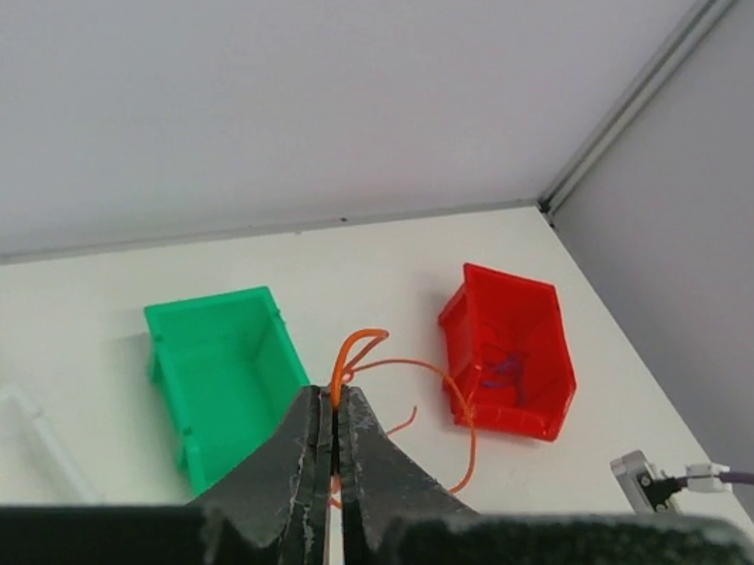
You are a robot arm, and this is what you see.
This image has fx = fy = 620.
Q: If x were measured rightward from the left edge, which of the red bin at pixel (500, 317) and the image centre would have the higher x, the object or the centre?
A: the object
Q: Of the two upright gridlines in a rule-of-thirds overlay, which one, right or left, is closer to the green bin at pixel (224, 368)?
A: left
